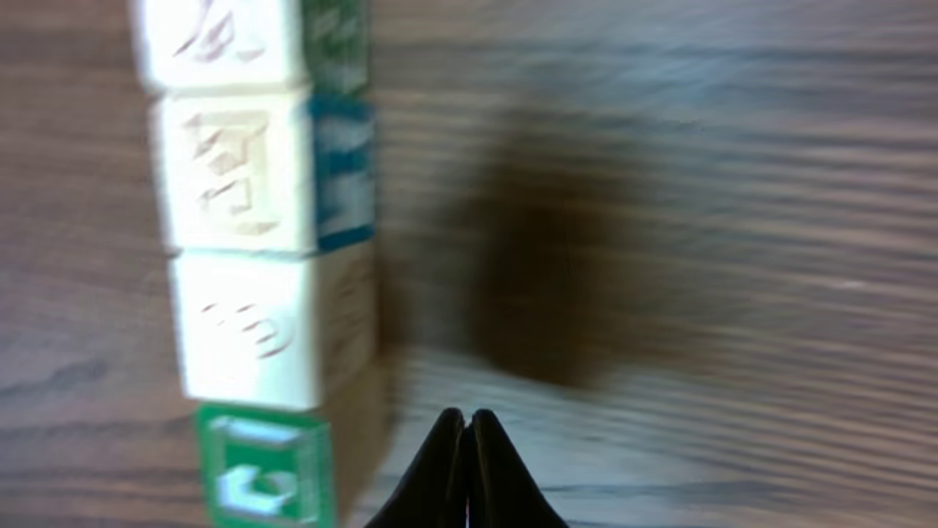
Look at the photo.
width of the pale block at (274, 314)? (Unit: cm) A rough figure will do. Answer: 4 cm
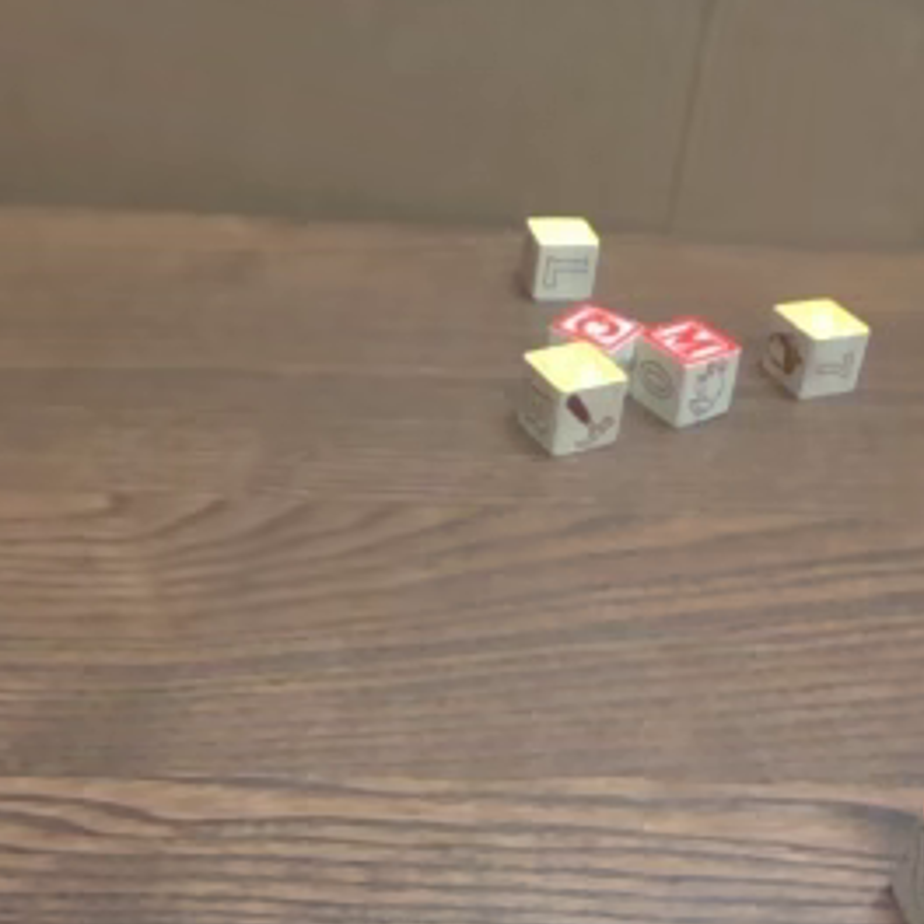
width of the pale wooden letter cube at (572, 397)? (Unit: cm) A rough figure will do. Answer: 4 cm
